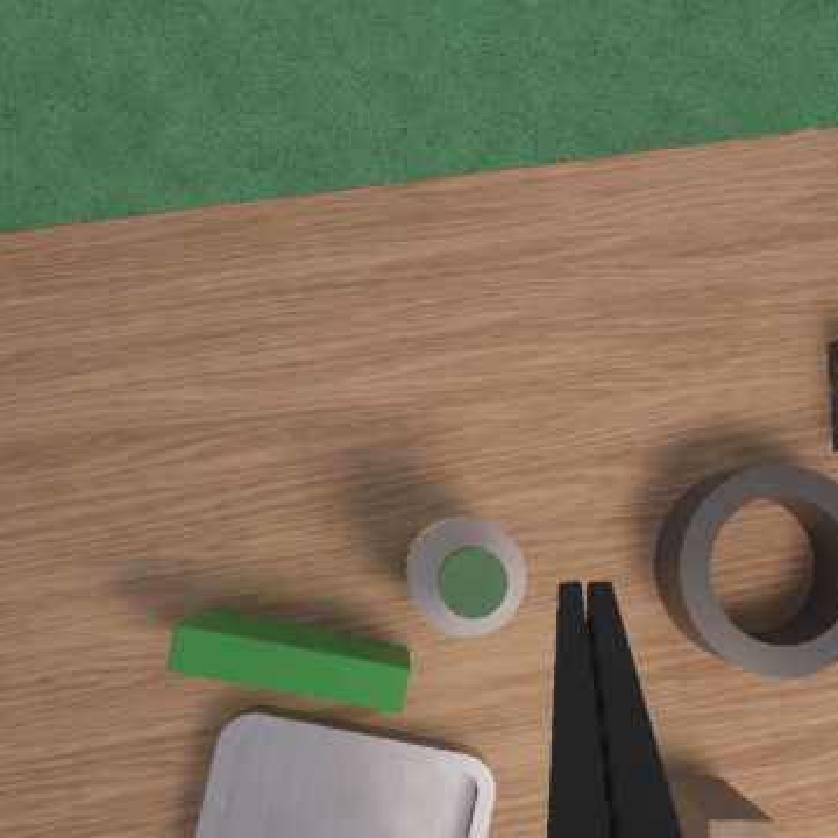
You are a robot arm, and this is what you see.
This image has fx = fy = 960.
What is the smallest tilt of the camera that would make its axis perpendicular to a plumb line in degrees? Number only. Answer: 84
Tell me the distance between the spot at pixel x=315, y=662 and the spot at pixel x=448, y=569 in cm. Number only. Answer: 8.3
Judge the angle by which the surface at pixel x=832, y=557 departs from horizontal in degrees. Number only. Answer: 90
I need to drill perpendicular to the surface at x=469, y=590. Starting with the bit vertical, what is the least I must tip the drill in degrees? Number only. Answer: 0
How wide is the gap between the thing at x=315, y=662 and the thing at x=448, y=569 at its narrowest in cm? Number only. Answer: 2.1
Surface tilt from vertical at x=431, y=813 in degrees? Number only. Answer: 90
